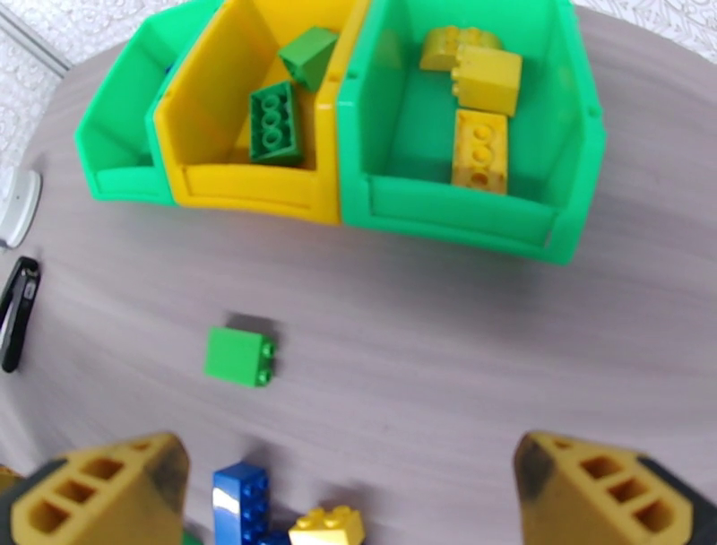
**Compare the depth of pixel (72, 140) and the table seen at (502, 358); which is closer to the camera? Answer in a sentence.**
Out of pixel (72, 140) and the table seen at (502, 358), closest to the camera is the table seen at (502, 358).

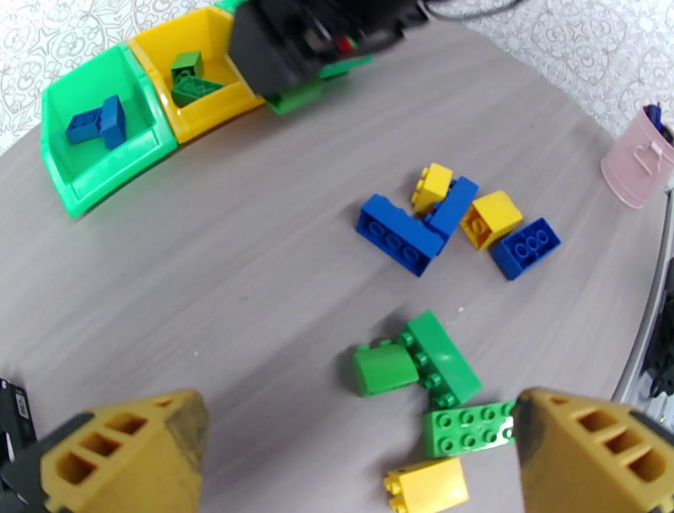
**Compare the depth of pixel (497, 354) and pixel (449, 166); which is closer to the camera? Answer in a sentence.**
Out of pixel (497, 354) and pixel (449, 166), closest to the camera is pixel (497, 354).

